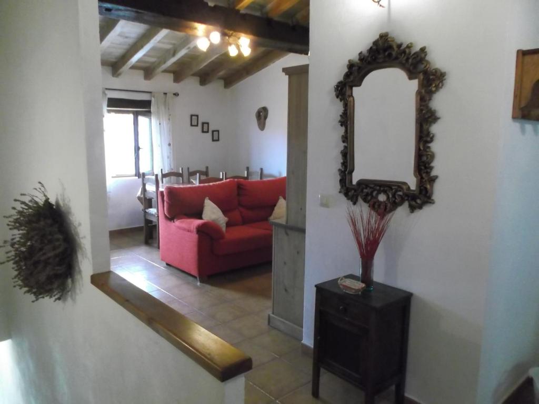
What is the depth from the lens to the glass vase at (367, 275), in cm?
225.6
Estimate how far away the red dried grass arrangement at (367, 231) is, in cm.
227.0
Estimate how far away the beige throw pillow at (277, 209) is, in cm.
535.2
